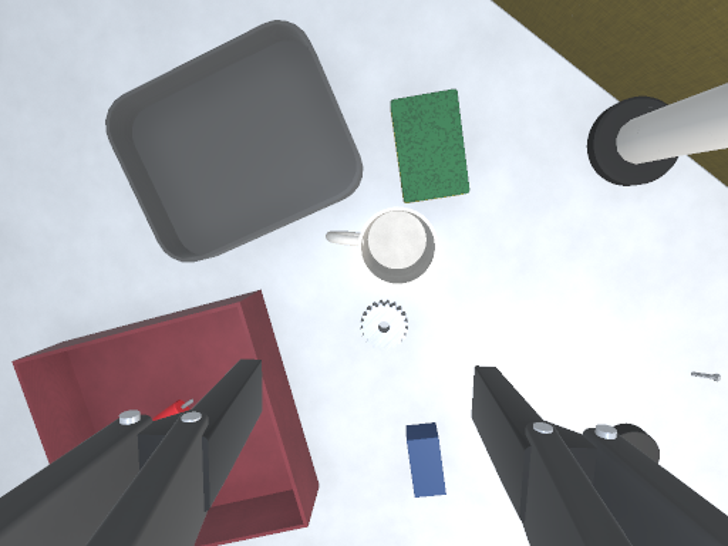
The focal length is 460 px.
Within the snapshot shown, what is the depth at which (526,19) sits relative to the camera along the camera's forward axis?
796mm

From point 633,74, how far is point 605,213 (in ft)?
1.23

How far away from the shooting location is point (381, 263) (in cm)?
52.4

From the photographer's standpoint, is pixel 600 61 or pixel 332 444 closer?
pixel 332 444

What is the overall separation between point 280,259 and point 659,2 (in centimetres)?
56.3

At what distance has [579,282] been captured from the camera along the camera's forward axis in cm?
51.6

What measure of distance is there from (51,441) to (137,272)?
0.21 metres

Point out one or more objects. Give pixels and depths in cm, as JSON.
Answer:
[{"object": "bin", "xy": [184, 374], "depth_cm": 55.8}, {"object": "sponge", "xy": [430, 145], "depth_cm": 47.0}, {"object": "bolt", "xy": [707, 376], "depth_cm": 51.4}, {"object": "gear", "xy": [387, 333], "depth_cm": 51.5}, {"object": "block", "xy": [425, 459], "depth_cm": 51.5}, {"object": "mug", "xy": [394, 246], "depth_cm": 52.0}]

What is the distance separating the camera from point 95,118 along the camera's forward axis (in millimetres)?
527

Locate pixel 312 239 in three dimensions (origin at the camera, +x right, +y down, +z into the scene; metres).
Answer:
(-0.060, -0.039, 0.529)

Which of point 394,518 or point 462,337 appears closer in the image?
point 462,337

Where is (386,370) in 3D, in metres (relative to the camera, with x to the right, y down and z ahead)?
(0.026, 0.115, 0.544)

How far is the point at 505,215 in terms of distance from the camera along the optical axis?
1.679ft

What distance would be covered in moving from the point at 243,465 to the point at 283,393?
4.86 inches

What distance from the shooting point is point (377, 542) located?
0.57 m

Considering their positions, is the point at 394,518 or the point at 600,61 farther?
the point at 600,61

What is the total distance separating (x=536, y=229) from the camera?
511mm

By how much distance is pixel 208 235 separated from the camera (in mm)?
533
